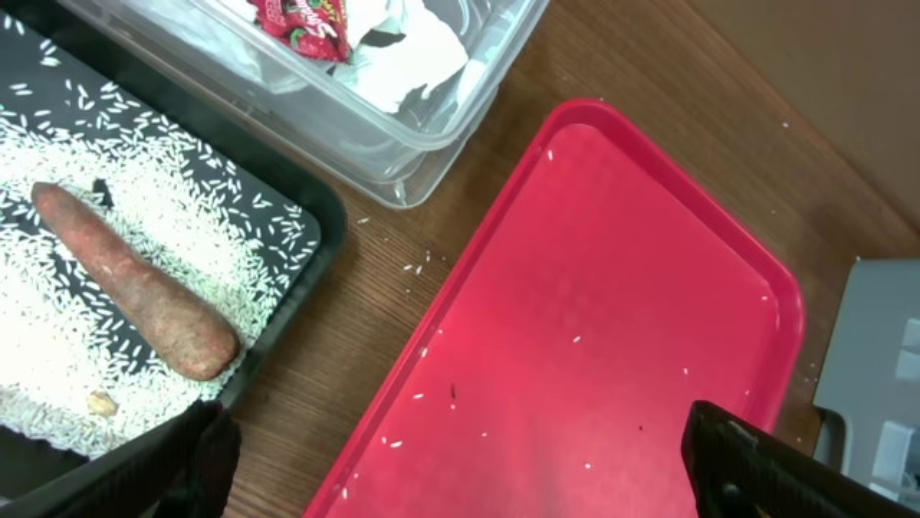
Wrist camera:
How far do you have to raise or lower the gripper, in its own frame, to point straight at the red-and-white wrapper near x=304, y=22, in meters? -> 0.078 up
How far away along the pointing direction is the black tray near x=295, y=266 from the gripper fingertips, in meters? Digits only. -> 0.174
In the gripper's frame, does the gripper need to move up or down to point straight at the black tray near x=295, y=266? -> down
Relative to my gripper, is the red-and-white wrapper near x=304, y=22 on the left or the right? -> left
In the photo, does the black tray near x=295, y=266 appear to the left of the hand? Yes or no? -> yes
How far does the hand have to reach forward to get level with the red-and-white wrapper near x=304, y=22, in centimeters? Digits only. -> 22.0
